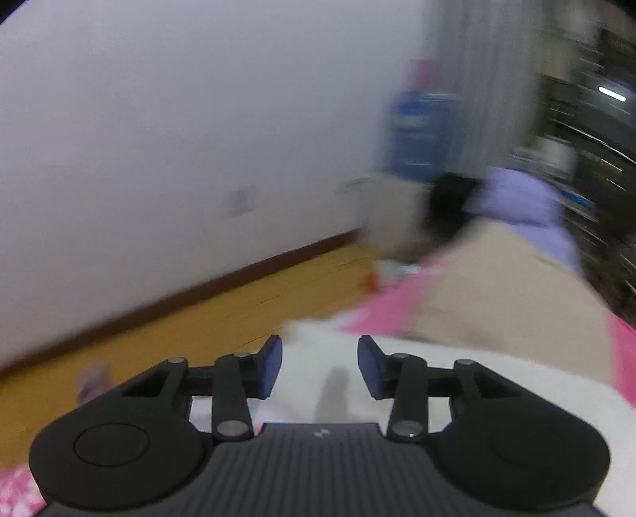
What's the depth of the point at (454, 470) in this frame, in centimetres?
4.5 cm

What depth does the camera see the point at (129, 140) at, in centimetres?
57.3 cm

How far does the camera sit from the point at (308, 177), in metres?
1.028 m

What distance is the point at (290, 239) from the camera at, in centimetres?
113.7 cm

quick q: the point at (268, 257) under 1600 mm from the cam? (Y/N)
Y

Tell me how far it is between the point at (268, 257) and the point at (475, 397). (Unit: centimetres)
107.8 cm

